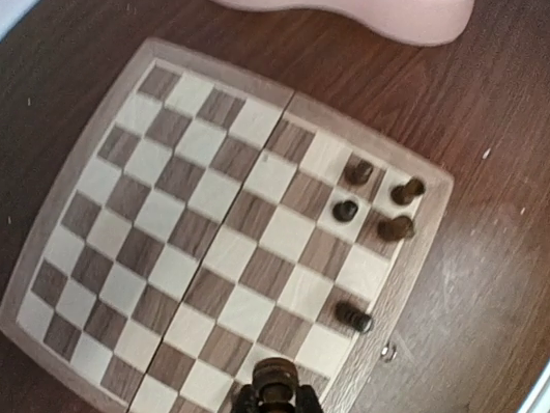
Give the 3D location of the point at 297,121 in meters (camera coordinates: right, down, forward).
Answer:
(0.017, -0.063, 0.256)

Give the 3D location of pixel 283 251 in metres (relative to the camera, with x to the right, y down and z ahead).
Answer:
(0.006, 0.031, 0.238)

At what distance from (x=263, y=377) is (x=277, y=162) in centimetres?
17.4

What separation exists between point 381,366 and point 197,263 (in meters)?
0.163

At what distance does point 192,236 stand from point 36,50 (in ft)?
0.967

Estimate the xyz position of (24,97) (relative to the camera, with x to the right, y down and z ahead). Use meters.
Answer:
(-0.264, -0.118, 0.291)

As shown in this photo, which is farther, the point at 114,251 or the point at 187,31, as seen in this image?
the point at 187,31

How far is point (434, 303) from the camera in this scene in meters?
0.255

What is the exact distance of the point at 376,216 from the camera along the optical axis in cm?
24.3

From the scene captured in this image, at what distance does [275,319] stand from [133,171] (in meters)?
0.150

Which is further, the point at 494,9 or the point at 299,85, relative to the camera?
the point at 494,9

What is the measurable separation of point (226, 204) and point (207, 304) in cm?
7.0

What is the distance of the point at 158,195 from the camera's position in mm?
245

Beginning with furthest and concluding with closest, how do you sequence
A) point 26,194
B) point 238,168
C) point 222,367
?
point 26,194, point 238,168, point 222,367

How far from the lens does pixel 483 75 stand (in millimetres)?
298

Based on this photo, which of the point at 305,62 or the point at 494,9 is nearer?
the point at 305,62

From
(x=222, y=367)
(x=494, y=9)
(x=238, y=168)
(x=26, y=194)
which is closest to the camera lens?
(x=222, y=367)

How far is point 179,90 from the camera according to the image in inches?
10.29

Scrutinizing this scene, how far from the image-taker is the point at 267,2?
29.9 centimetres

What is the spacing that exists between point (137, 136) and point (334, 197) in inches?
6.17

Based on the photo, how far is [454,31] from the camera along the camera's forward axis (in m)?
0.294

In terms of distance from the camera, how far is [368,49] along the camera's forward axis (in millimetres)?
299

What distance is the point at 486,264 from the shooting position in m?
0.261
